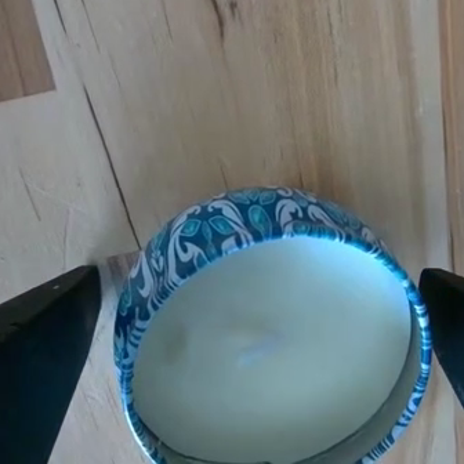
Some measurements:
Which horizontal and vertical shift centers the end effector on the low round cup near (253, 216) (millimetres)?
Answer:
That's 4 millimeters left and 29 millimeters up.
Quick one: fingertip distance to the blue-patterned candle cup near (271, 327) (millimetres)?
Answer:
15 millimeters, roughly.
